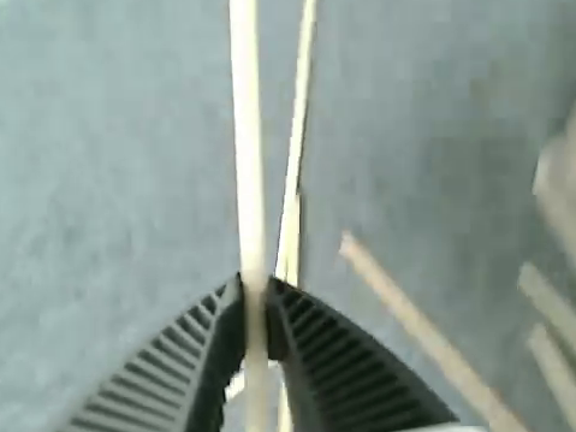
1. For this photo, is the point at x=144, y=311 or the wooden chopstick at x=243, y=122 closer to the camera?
The wooden chopstick at x=243, y=122.
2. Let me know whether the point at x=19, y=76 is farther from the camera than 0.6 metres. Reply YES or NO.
NO.
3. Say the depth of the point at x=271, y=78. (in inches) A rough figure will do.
~12 inches.
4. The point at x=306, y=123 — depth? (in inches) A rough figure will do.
~11 inches.
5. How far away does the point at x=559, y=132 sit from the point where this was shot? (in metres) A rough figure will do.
~0.25 metres.
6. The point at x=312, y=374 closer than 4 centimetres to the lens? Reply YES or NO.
NO.
